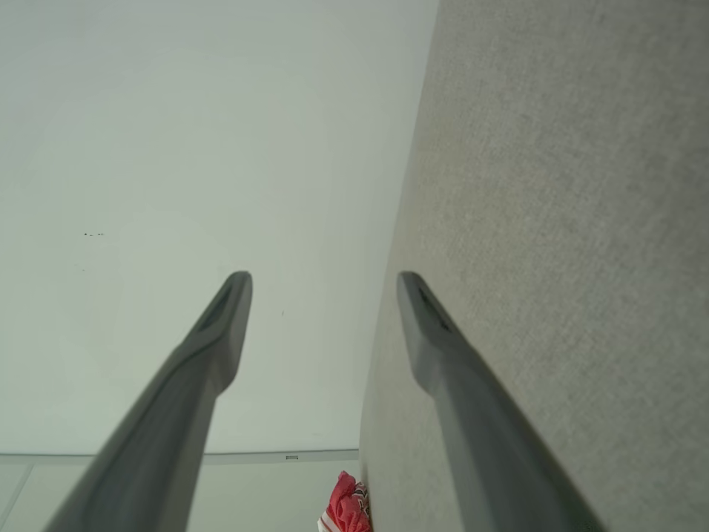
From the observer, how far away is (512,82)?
206 millimetres

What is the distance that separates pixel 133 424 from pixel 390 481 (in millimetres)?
456

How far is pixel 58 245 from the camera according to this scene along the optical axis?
0.64 meters

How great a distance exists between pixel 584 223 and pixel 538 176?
0.125 feet

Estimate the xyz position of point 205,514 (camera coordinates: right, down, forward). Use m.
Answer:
(-0.421, 0.705, 0.978)

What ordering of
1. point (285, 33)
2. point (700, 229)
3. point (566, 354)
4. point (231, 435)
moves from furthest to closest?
point (231, 435) → point (285, 33) → point (566, 354) → point (700, 229)

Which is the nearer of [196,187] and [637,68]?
[637,68]

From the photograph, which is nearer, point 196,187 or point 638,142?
point 638,142

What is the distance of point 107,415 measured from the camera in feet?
3.15

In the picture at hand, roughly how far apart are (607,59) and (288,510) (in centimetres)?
122.1

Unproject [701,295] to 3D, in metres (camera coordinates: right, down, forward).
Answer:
(0.109, 0.009, 0.119)

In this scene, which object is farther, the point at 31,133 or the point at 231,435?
the point at 231,435

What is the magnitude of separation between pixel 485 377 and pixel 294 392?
97.7 centimetres

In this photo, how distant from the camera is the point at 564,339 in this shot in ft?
0.56

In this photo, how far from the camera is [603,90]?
0.15 m

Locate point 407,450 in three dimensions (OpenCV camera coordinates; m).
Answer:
(0.054, 0.189, 0.377)

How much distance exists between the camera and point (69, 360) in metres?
0.82

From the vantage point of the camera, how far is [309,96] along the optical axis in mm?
539

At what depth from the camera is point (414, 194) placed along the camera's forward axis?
0.38 m

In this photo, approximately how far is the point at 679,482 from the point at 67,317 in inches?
38.04

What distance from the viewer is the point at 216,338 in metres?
0.08

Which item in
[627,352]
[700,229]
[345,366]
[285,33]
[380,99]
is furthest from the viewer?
[345,366]

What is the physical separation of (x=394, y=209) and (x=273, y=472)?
92.3 centimetres
